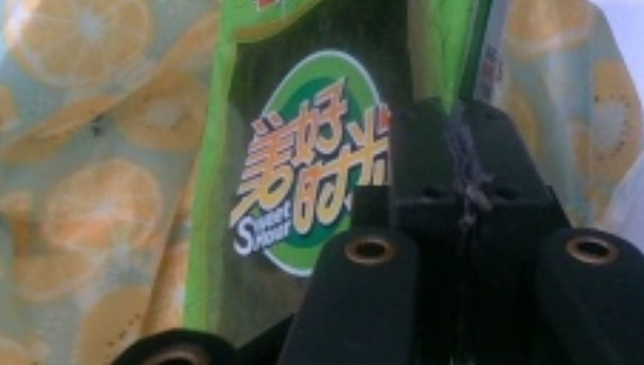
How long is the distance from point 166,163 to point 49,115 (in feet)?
0.189

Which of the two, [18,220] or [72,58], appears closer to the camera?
[72,58]

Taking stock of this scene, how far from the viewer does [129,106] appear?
0.939ft

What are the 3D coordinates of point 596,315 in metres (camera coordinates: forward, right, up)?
(0.059, 0.027, -0.013)

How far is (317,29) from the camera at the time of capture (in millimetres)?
156

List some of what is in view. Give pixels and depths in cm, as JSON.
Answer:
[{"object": "orange-print bag", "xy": [64, 155], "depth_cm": 27.0}, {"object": "green snack packet", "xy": [351, 112], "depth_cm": 13.5}]

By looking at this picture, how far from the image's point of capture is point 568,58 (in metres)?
0.169

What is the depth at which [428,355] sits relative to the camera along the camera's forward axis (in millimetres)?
84

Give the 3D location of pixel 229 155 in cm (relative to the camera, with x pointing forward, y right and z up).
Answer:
(18.2, -2.6, 0.8)

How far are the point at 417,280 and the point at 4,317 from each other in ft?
0.579

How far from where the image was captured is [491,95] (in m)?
0.112

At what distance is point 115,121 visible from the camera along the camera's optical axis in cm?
28.3

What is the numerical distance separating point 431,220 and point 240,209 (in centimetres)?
10.1

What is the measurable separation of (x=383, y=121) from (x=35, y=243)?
0.183 m

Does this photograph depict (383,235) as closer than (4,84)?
Yes

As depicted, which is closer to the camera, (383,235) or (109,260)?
(383,235)

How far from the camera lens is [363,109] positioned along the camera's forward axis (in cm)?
13.1

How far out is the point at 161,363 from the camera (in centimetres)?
6.2
